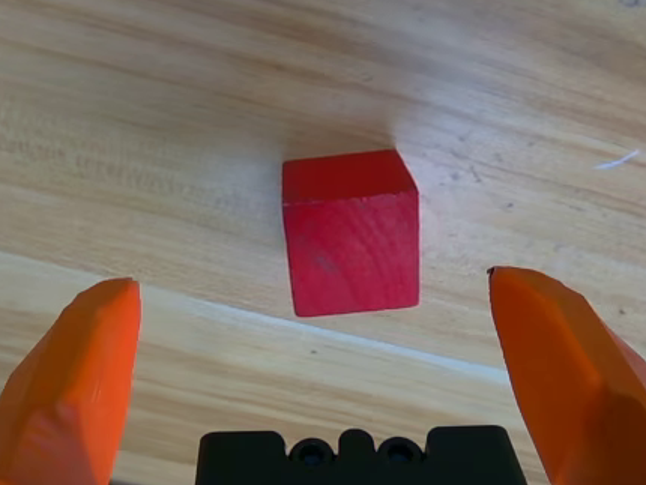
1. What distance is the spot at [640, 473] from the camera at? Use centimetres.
I'd estimate 9.2 centimeters.
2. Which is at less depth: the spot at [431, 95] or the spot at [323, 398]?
The spot at [431, 95] is nearer the lens.
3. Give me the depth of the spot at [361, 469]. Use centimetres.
Maybe 7.5 centimeters.
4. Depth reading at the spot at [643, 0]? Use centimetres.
Maybe 19.1 centimeters.
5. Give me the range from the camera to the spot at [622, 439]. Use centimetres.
The camera is 9.6 centimeters from the spot at [622, 439].
